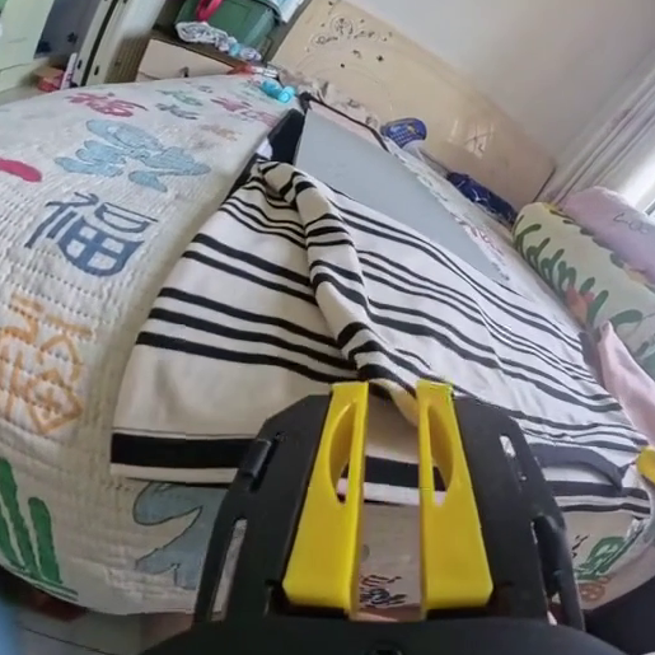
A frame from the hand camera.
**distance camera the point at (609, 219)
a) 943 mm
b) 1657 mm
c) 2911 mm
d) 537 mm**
b

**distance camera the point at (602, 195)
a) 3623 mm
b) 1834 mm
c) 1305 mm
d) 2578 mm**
b

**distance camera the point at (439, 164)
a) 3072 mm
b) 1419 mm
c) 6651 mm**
a

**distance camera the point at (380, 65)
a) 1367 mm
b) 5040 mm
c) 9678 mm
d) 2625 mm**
d

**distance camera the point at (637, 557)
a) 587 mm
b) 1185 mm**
a

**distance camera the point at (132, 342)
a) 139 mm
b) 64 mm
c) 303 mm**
c

